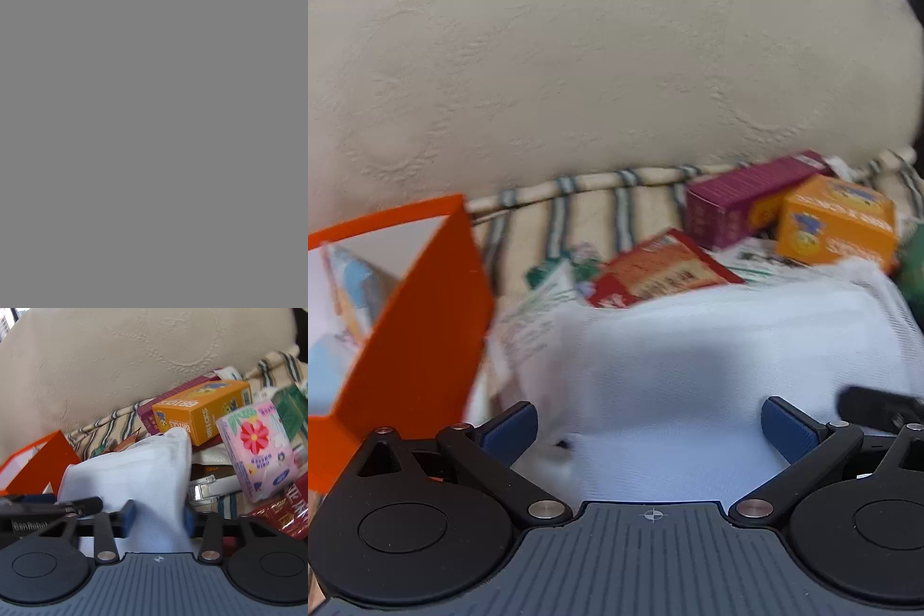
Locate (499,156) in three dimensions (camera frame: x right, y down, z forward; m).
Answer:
(-0.115, -0.146, 0.310)

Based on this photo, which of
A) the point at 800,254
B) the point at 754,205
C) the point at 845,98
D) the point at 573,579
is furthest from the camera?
the point at 845,98

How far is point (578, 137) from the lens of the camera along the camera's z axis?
0.307 metres

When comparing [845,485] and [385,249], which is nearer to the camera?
[845,485]

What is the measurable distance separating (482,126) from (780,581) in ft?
1.193

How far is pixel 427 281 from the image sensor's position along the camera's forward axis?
0.156 meters

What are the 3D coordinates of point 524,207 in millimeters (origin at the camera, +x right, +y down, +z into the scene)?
(-89, -96, 325)

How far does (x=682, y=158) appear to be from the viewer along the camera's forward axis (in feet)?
1.073

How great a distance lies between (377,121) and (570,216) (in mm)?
241

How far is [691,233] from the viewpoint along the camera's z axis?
0.902ft

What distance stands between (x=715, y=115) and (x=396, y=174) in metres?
0.331

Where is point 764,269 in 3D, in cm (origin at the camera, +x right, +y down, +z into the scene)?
(9.9, -2.7, 22.2)

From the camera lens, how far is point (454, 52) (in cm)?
24.0

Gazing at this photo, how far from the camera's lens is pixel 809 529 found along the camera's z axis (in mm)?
46

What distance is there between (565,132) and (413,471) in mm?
309

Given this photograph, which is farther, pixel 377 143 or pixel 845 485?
pixel 377 143

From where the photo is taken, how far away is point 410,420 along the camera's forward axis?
0.129 meters

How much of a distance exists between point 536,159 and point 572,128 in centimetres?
4.6

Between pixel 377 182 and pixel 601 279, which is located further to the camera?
pixel 377 182

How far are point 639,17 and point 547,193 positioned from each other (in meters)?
0.191

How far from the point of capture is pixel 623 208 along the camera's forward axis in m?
0.307

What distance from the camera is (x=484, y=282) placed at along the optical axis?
0.242 meters

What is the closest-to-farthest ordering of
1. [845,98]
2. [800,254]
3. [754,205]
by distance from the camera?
[800,254], [754,205], [845,98]
